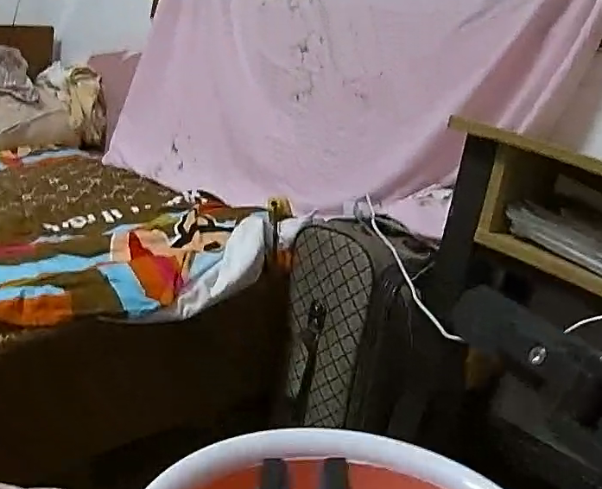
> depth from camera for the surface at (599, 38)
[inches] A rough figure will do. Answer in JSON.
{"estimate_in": 32}
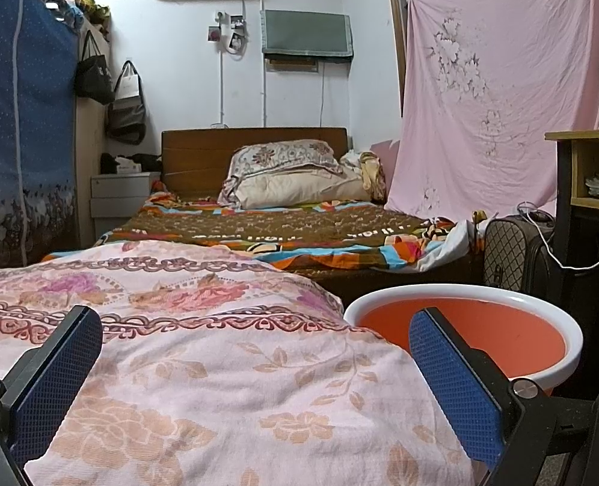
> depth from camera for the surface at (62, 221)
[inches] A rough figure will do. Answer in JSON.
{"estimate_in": 63}
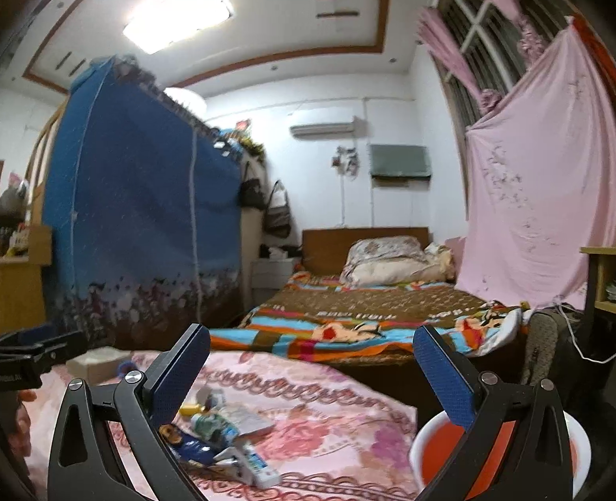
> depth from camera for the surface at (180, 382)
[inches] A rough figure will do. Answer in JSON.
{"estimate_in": 3}
